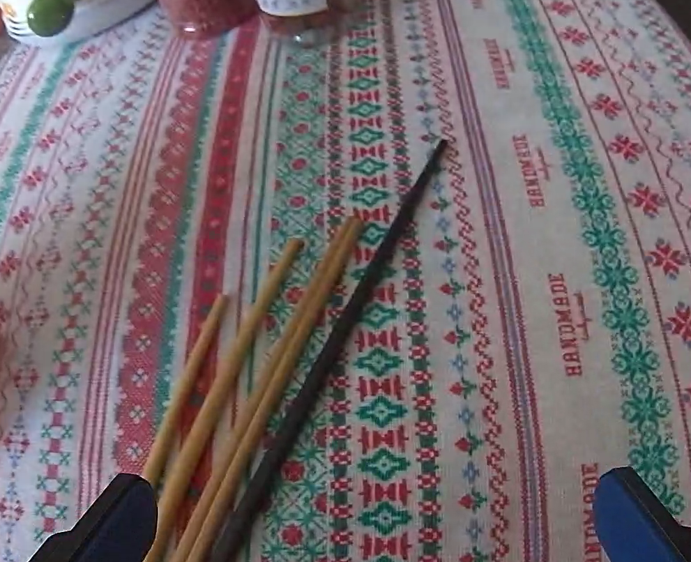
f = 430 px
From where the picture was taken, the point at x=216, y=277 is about 0.209 metres away.
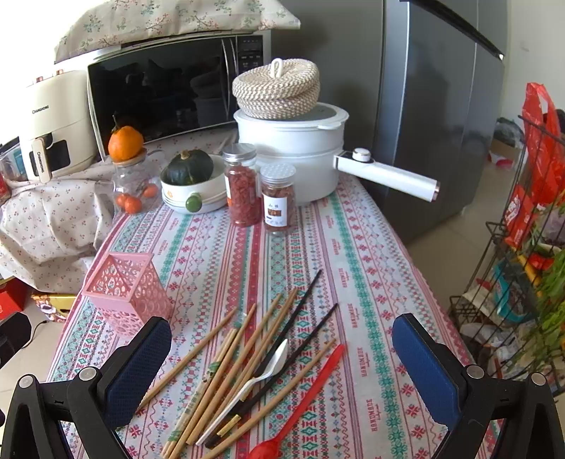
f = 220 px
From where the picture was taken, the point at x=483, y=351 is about 0.321 metres away.
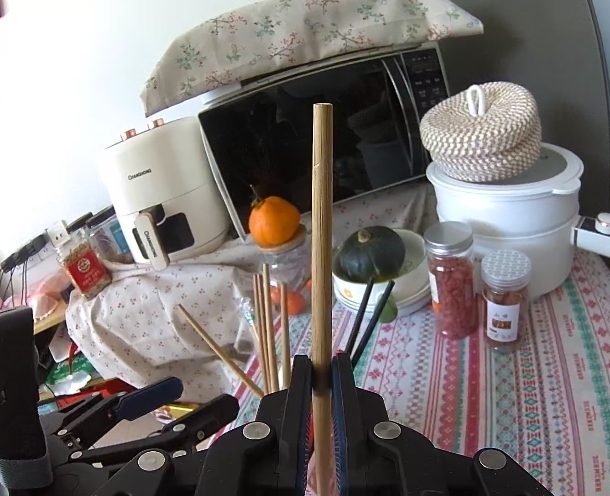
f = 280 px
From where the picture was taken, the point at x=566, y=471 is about 0.192 metres away.
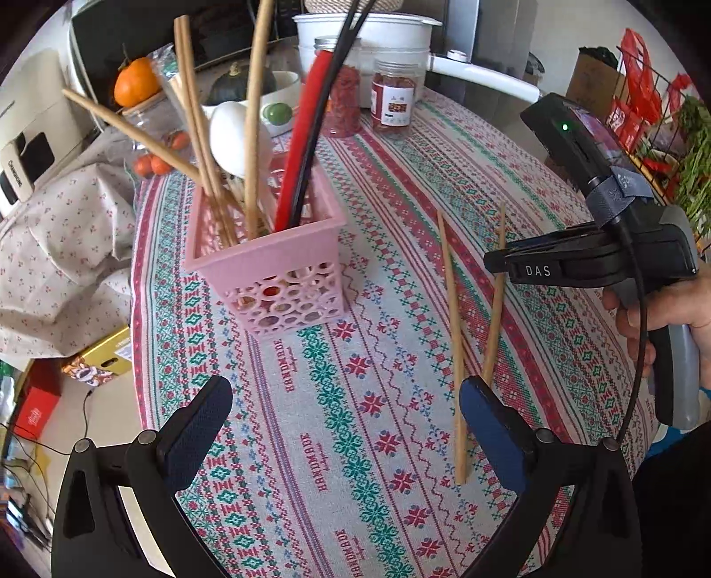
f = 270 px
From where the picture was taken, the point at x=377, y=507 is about 0.137 metres away.
